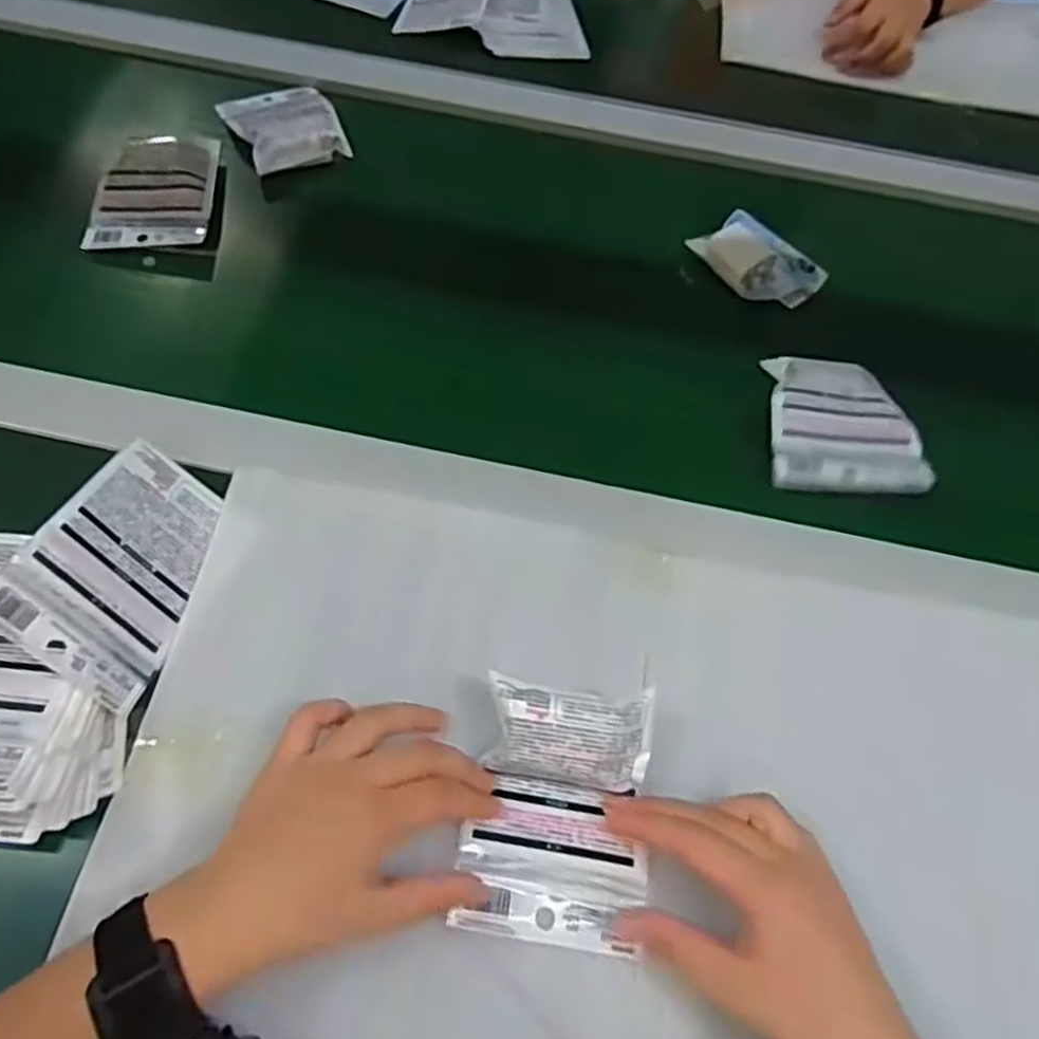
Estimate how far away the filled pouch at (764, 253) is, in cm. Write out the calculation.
Edge pixels: (708, 233), (805, 303)
Physical size ≈ 10.1 cm
Apparent size = √((805 − 708)² + (303 − 233)²) = 120 px
Focal length ≈ 790 px
Distance = focal length × physical size ÷ apparent size = 790 × 10.1 ÷ 120 = 66.5 cm
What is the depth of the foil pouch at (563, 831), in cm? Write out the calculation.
Edge pixels: (546, 687), (546, 945)
Physical size ≈ 13.3 cm
Apparent size = 945 − 687 = 258 px
Distance = focal length × physical size ÷ apparent size = 790 × 13.3 ÷ 258 = 40.7 cm
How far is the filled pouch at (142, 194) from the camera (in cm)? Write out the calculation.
Edge pixels: (95, 194), (216, 194)
Physical size ≈ 10.0 cm
Apparent size = 216 − 95 = 121 px
Distance = focal length × physical size ÷ apparent size = 790 × 10.0 ÷ 121 = 65.3 cm
